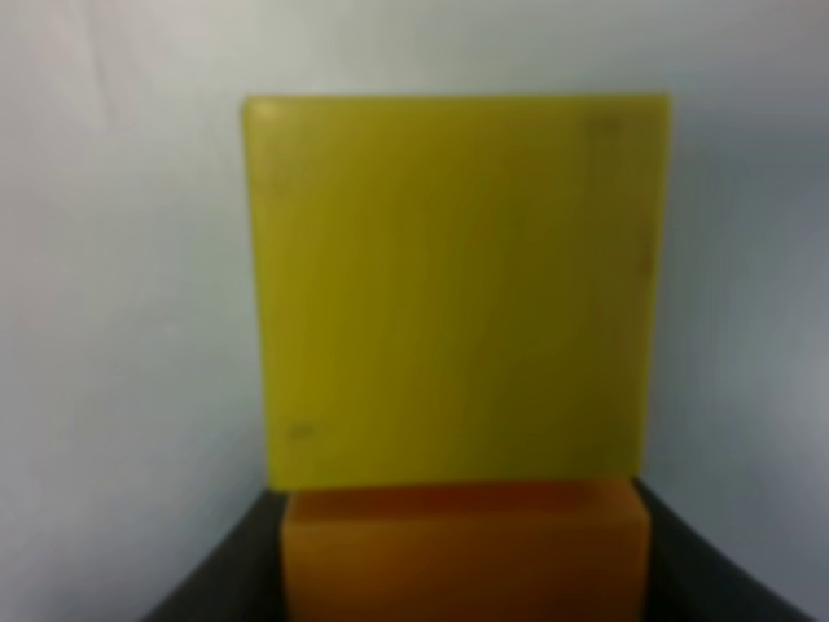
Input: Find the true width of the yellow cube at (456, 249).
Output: 41 millimeters
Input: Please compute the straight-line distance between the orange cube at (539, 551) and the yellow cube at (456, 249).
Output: 39 millimeters
